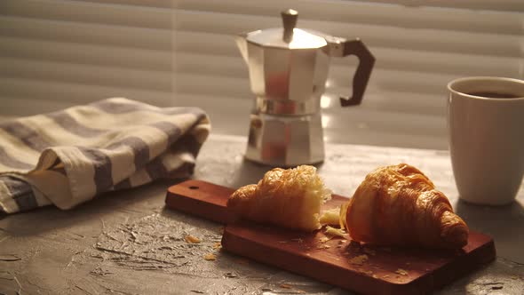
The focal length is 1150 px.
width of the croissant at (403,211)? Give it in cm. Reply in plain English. The real width of the croissant at (403,211) is roughly 6.2 cm.
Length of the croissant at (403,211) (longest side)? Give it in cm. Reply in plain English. In the real world, the longest dimension of the croissant at (403,211) is about 9.5 cm.
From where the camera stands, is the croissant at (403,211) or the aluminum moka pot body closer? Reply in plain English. Of the two, the croissant at (403,211) and the aluminum moka pot body, the one nearest the camera is the croissant.
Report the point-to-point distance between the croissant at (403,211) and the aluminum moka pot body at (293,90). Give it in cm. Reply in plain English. The distance separating the croissant at (403,211) and the aluminum moka pot body at (293,90) is roughly 24.1 cm.
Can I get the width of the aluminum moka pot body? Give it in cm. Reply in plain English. From the image, the width of the aluminum moka pot body is estimated at 10.7 cm.
